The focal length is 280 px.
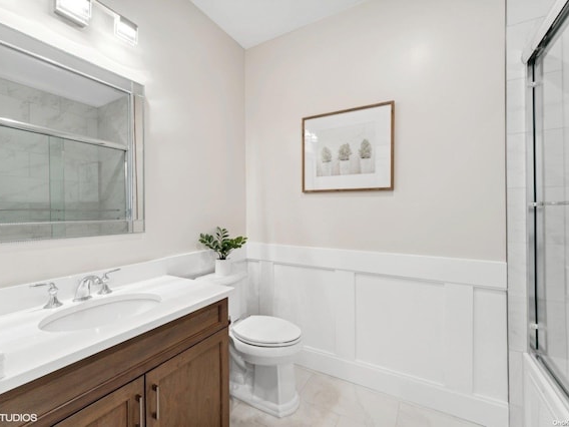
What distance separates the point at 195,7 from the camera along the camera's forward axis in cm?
194

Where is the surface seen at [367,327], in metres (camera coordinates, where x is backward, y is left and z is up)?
(-1.96, -0.56, -0.78)

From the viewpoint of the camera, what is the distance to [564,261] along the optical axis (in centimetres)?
131

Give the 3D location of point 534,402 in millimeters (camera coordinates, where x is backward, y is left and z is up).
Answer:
(-1331, -1136, -860)

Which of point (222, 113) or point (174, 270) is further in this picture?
point (222, 113)

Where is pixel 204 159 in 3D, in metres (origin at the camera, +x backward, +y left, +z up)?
(-2.00, 0.57, 0.38)

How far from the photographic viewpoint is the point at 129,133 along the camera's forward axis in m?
1.51

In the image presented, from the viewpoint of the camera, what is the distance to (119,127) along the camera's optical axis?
4.82 feet

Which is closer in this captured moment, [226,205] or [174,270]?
[174,270]

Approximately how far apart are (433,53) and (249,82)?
1390 millimetres

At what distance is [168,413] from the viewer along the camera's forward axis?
106 centimetres

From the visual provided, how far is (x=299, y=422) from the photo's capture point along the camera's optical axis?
161cm

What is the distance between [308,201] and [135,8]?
1.58m

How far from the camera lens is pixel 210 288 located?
54.2 inches

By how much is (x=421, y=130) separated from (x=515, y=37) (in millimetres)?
604

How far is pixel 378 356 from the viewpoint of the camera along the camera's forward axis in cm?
192

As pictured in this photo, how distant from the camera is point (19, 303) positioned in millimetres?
1062

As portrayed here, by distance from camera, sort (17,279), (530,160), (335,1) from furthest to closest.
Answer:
(335,1)
(530,160)
(17,279)

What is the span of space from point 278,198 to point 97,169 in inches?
50.2

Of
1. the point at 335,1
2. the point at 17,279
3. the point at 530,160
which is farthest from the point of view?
the point at 335,1

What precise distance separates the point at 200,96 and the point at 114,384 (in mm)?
1742

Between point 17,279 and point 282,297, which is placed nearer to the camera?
point 17,279

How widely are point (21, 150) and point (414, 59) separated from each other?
2113 millimetres
